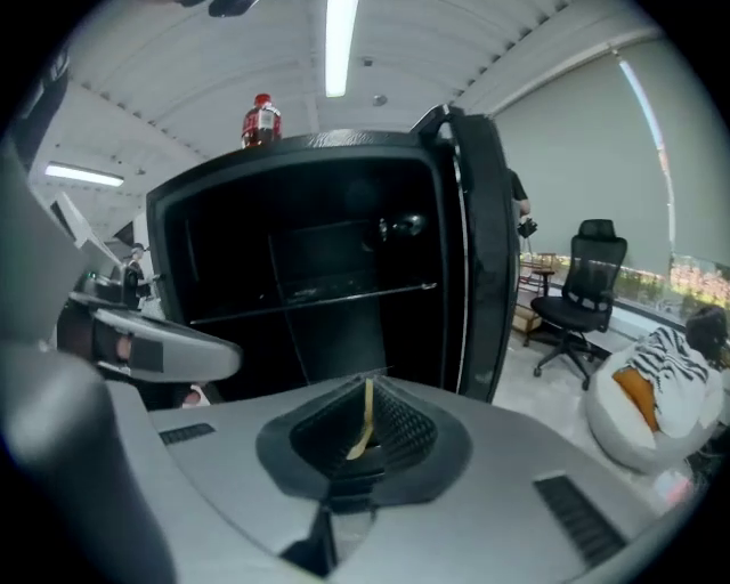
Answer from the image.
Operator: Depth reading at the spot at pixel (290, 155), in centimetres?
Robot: 14.6 cm
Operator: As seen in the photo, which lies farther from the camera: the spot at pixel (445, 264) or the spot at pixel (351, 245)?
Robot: The spot at pixel (351, 245)
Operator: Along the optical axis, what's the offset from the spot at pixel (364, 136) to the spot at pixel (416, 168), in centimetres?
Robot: 2.7 cm
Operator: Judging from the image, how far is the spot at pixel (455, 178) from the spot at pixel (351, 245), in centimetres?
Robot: 31.0 cm
